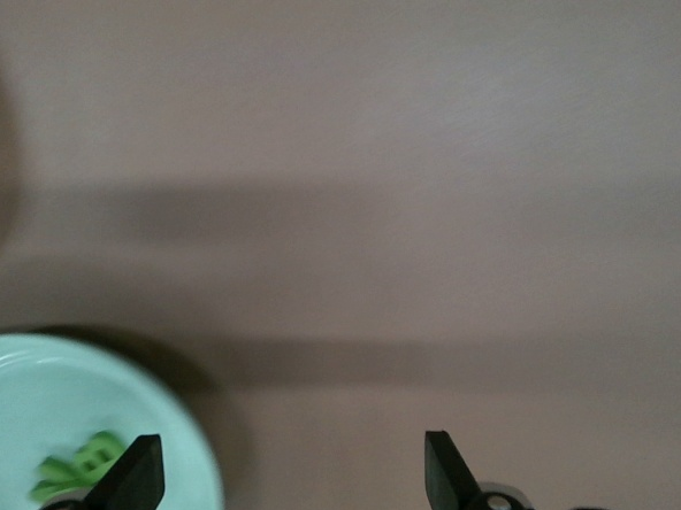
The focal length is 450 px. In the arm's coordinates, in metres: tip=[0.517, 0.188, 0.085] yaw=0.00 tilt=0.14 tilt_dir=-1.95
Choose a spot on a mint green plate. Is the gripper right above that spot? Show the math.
Mint green plate: pixel (35, 395)
Going straight down, the gripper lands at: (311, 343)
Error right in the picture ≈ -0.164 m
Error up in the picture ≈ -0.031 m
Picture right, in the arm's axes = (cos(yaw), sin(yaw)) = (cos(0.00), sin(0.00)) = (1.000, 0.000)
Picture up, in the arm's axes = (-sin(yaw), cos(yaw)) = (0.000, 1.000)
Move = error right · picture right + error up · picture up = -0.164 · (1.000, 0.000) + (-0.031) · (0.000, 1.000) = (-0.164, -0.031) m
New position = tip + move = (0.517, 0.188) + (-0.164, -0.031) = (0.353, 0.157) m
Distance to move = √((-0.164)² + (-0.031)²) = 0.167 m
Lined up (within 0.02 m)? 0.167 ≥ 0.02, so no
